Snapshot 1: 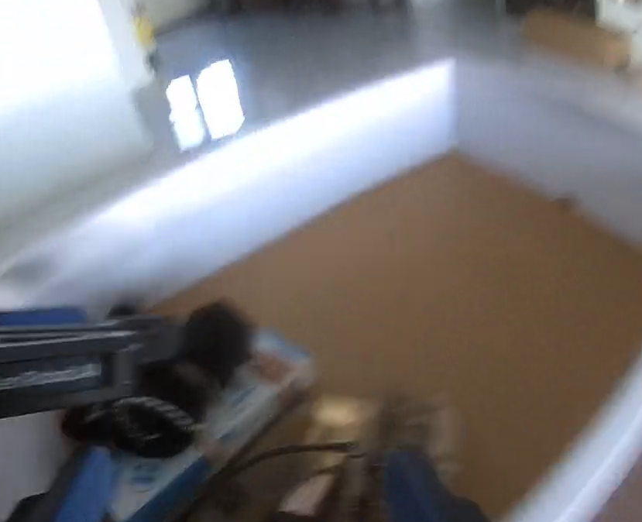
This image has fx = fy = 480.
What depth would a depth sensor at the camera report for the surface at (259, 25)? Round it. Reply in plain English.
I'd say 154 inches.
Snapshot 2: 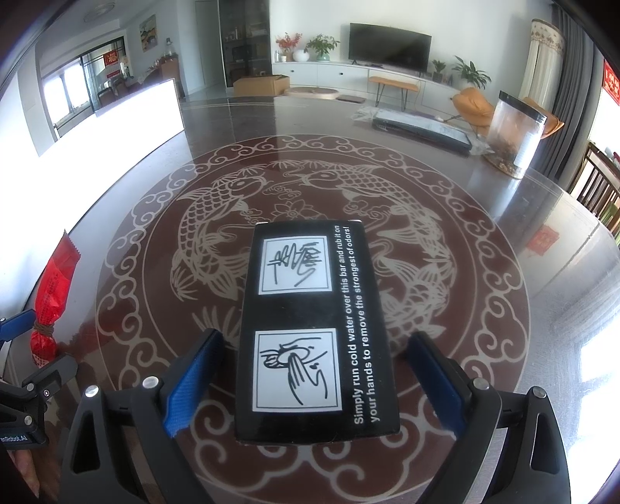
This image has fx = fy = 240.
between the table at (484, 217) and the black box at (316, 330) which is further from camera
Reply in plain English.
The table, I'd say.
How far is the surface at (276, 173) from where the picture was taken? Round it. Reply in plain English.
Around 8 inches.
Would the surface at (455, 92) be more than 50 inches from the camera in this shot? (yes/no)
Yes
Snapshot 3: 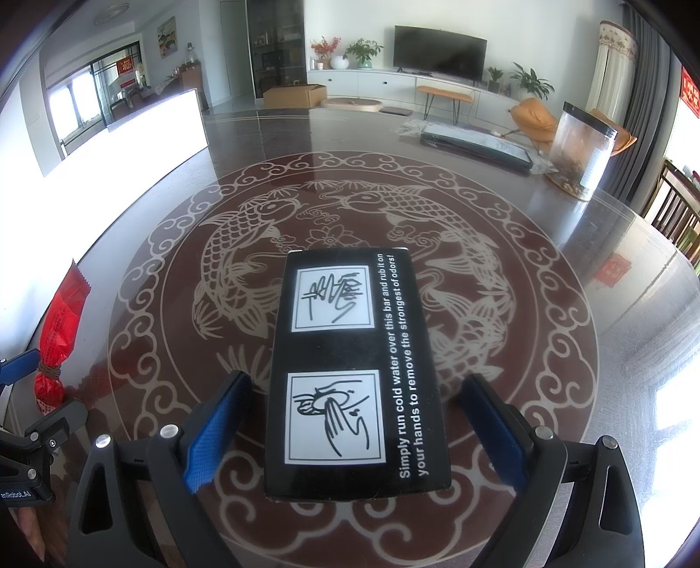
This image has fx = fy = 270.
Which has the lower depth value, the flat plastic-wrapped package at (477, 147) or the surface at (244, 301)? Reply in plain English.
That would be the surface at (244, 301).
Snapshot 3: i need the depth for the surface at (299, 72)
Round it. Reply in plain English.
88 inches, roughly.
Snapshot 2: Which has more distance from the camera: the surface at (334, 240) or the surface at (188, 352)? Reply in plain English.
That's the surface at (334, 240).
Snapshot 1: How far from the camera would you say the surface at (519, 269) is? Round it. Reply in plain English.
13 inches or so.
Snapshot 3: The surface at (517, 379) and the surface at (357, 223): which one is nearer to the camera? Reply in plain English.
The surface at (517, 379) sits closer.
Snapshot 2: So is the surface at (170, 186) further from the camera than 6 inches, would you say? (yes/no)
Yes
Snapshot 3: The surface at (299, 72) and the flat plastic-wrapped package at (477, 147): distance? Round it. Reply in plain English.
About 126 inches, straight-line.
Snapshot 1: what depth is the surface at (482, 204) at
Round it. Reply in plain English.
Somewhere near 15 inches.
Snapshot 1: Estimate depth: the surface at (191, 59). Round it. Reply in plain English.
The depth is 131 inches.
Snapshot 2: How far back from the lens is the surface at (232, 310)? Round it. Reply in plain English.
Around 5 inches.
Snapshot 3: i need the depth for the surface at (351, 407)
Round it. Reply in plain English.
About 3 inches from the camera.
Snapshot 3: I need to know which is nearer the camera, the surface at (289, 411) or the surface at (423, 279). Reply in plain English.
The surface at (289, 411) is the nearer one.
